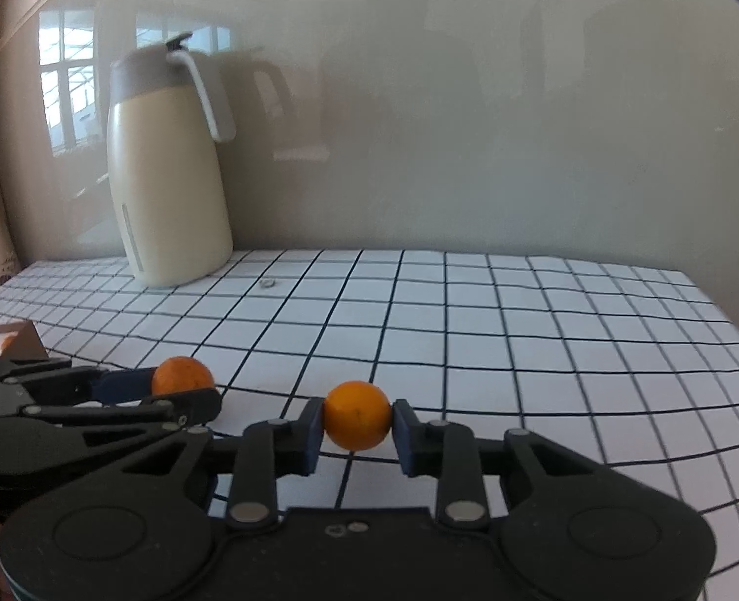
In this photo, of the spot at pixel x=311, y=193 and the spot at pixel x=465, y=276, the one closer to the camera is the spot at pixel x=465, y=276.
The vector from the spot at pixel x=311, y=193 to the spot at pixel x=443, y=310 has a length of 220 mm.
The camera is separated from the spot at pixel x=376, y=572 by 42 mm.
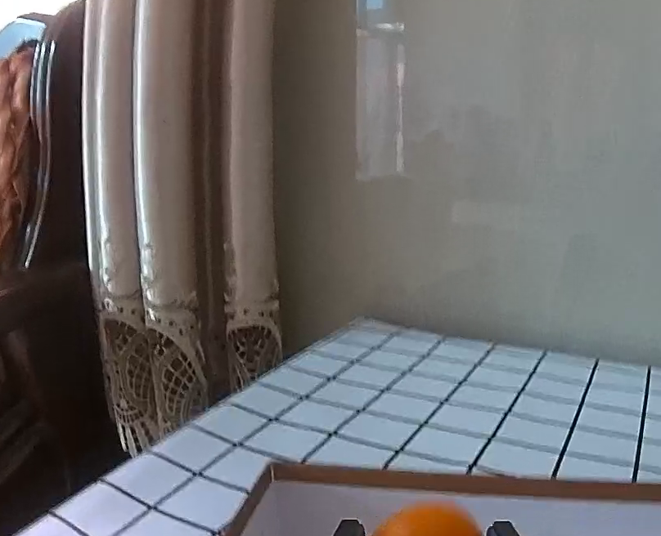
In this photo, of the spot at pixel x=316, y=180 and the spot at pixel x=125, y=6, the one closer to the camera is the spot at pixel x=125, y=6.
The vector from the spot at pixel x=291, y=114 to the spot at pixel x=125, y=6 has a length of 218 mm.
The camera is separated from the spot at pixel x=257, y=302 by 626 mm.
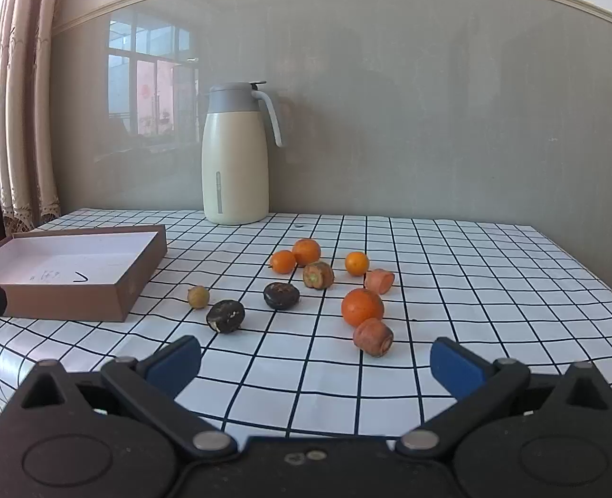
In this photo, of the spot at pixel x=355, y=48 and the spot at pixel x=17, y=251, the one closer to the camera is the spot at pixel x=17, y=251.
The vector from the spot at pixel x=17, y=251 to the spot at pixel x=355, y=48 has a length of 775 mm.
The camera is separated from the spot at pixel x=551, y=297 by 386 mm.
